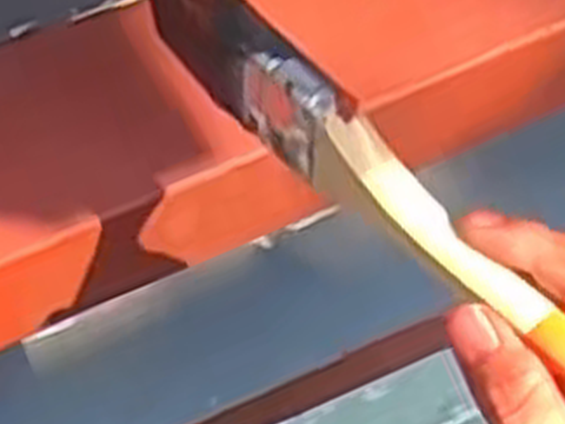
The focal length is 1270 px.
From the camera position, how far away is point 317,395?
0.71m

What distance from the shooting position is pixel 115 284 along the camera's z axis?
52.3cm

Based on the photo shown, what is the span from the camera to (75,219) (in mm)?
476

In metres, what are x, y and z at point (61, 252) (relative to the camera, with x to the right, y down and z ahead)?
(-0.083, 0.016, 0.482)

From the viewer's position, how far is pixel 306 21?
1.624 feet

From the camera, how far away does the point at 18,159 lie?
1.574ft

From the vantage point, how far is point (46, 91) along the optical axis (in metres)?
0.48

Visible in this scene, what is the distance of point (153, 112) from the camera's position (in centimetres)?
48.7

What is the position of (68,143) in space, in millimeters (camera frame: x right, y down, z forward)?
(-80, -26, 483)

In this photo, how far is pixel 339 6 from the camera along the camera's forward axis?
1.641ft

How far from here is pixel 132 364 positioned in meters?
0.78
